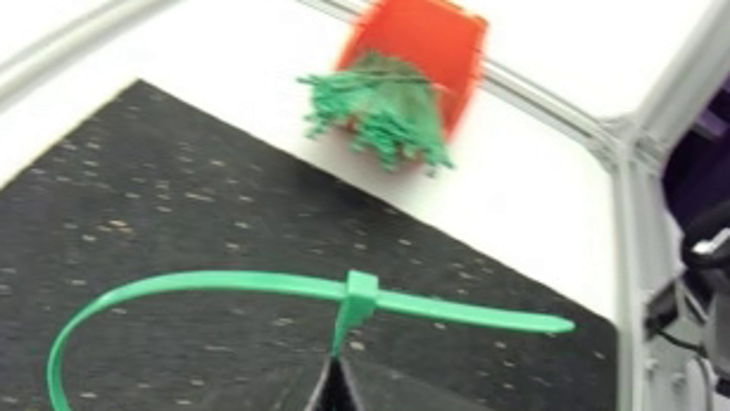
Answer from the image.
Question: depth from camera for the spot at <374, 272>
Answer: The range from the camera to the spot at <374, 272> is 18.2 inches.

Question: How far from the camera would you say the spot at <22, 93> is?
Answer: The z-distance from the camera to the spot at <22, 93> is 18.5 inches.

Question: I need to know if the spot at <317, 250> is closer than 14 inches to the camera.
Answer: No.

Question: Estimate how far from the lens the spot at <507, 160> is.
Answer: Seen from the camera, the spot at <507, 160> lies at a depth of 26.8 inches.

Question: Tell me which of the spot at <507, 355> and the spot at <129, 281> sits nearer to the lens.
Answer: Comparing the spot at <507, 355> with the spot at <129, 281>, the nearer to the camera is the spot at <129, 281>.

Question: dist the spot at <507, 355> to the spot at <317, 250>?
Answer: The direct distance between the spot at <507, 355> and the spot at <317, 250> works out to 7.5 inches.

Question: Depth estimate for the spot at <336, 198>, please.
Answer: The distance between the lens and the spot at <336, 198> is 20.0 inches.

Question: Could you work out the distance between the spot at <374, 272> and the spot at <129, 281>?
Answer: The vector from the spot at <374, 272> to the spot at <129, 281> has a length of 8.1 inches.

